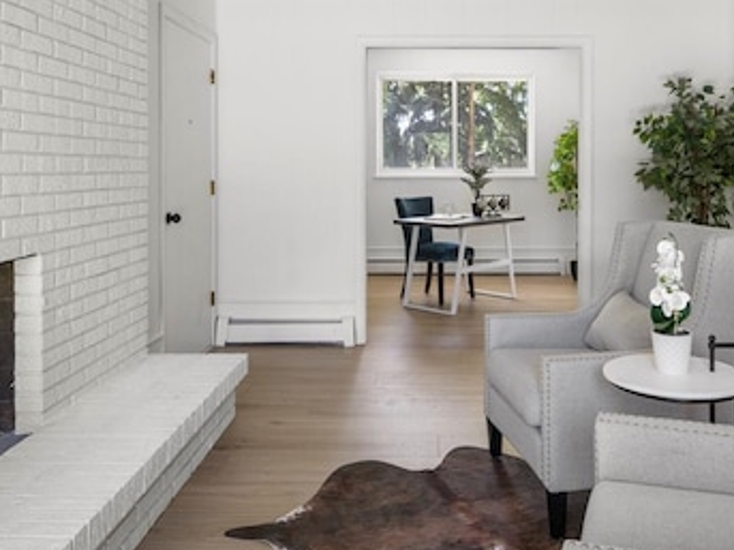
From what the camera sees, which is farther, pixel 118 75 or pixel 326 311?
pixel 326 311

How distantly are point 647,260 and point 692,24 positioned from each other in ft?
10.3

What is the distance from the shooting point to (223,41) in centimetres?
590

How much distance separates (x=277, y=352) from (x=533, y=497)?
3055mm

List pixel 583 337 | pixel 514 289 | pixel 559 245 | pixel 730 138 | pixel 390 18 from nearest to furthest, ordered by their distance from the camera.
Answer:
pixel 583 337 < pixel 730 138 < pixel 390 18 < pixel 514 289 < pixel 559 245

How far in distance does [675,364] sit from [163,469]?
1.56m

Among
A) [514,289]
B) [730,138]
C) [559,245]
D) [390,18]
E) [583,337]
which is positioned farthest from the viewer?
[559,245]

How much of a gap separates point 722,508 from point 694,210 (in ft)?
12.5

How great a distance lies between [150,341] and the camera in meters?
4.71

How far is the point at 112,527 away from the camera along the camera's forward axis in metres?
2.24

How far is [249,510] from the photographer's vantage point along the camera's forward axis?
9.52ft

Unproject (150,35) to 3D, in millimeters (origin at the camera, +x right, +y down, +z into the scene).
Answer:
(-1085, -1219, 4664)

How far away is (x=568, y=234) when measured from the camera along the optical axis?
9.80 metres

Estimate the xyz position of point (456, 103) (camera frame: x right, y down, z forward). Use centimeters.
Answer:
(103, -194, 994)

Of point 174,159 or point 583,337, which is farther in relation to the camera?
point 174,159

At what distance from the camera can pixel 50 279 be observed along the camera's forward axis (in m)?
2.99

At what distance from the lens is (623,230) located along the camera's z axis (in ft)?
11.3

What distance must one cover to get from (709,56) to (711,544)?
491 centimetres

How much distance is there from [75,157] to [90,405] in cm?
87

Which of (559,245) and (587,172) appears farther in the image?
(559,245)

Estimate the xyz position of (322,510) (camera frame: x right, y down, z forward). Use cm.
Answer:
(-14, 76, 286)

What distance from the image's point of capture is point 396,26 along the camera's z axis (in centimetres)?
579

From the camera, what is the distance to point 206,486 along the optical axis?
3142 mm
